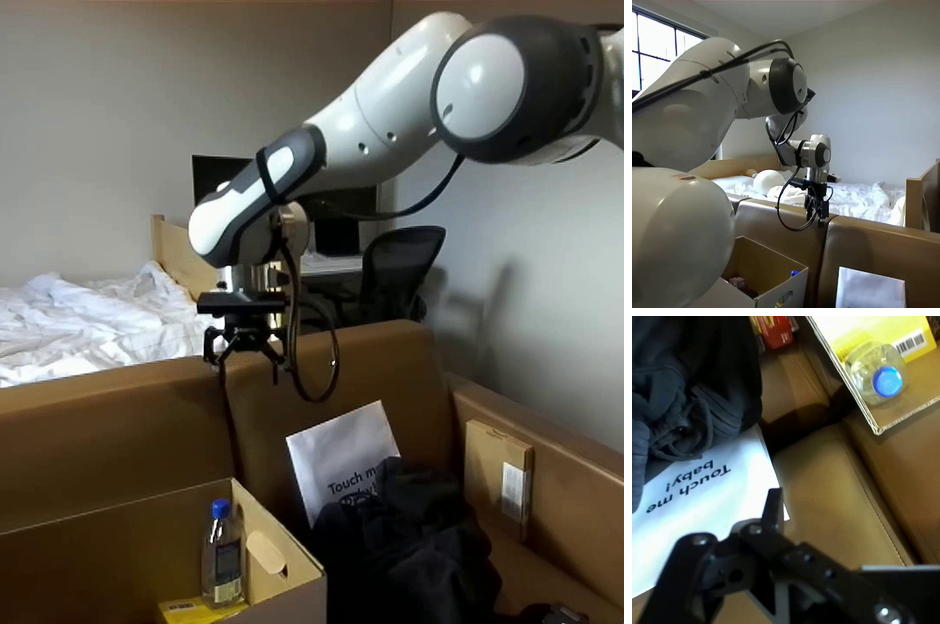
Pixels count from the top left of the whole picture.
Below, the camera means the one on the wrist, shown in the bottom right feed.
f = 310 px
Input: In this image, which is closer: the surface at [651, 454] or the surface at [789, 598]?
Output: the surface at [789, 598]
Input: Given the surface at [917, 416] and the surface at [934, 514], return the one closer to the camera.
Output: the surface at [934, 514]
Input: How far back from the lens is the surface at [868, 511]?
Output: approx. 30.5 centimeters
